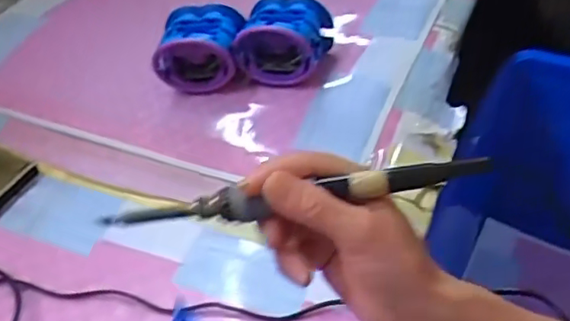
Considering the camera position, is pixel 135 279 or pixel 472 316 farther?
pixel 135 279

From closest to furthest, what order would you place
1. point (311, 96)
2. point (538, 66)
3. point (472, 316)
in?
point (472, 316)
point (311, 96)
point (538, 66)

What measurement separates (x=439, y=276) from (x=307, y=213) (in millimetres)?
87

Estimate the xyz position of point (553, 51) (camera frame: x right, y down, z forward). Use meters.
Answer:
(0.397, -0.161, 0.841)

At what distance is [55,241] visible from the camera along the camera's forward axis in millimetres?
497

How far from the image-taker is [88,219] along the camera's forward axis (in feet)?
1.66

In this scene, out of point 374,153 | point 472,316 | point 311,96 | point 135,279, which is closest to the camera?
point 472,316

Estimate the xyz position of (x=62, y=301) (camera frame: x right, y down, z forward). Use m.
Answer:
(-0.177, 0.112, 0.456)

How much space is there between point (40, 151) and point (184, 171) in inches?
6.27

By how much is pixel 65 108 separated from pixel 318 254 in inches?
16.57

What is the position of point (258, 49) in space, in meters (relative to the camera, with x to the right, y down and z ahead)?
(-0.027, -0.113, 0.582)

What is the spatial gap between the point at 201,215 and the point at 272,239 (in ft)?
0.14

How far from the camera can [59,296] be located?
1.508 feet

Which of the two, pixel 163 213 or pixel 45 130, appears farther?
pixel 45 130

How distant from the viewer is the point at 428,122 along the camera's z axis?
1.802 feet

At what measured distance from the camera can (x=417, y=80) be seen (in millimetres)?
593

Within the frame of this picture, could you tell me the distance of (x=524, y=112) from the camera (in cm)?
85.6

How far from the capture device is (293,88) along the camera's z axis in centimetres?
59.0

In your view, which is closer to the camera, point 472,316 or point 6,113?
point 472,316

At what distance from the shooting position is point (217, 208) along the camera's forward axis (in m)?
0.31

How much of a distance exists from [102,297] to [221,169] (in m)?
0.16

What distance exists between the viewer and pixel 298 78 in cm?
58.3

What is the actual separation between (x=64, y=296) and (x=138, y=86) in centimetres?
26.5
